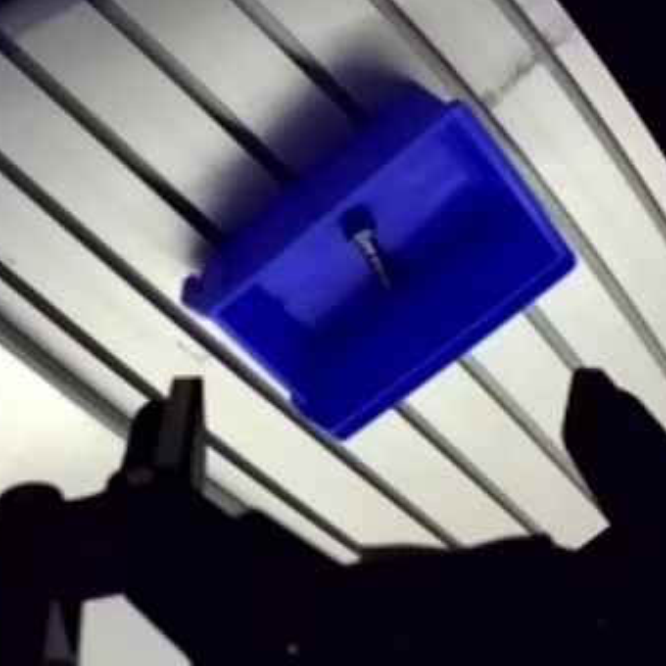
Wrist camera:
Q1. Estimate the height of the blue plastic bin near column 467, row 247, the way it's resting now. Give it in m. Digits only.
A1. 0.074

